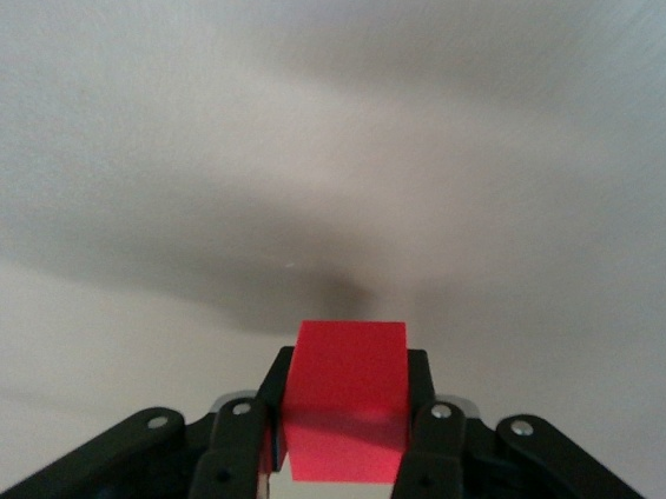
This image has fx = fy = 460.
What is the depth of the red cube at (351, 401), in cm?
12.0
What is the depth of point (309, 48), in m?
0.13
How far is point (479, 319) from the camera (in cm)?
17.6
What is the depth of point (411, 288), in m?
0.17
